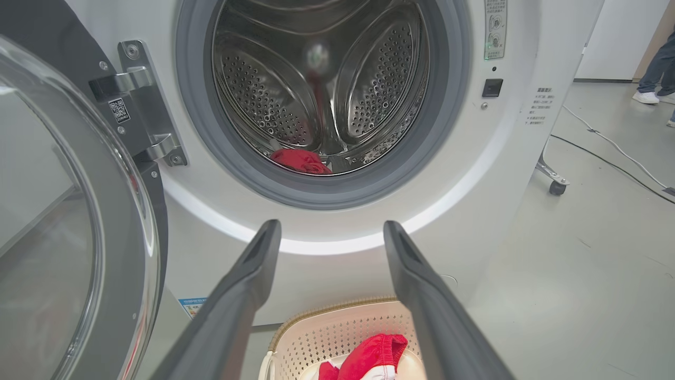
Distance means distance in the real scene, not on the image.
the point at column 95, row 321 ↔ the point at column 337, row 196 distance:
26.8 cm
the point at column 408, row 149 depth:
34.4 cm
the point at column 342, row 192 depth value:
35.9 cm
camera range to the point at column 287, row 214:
37.2 cm
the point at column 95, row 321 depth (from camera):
19.9 cm
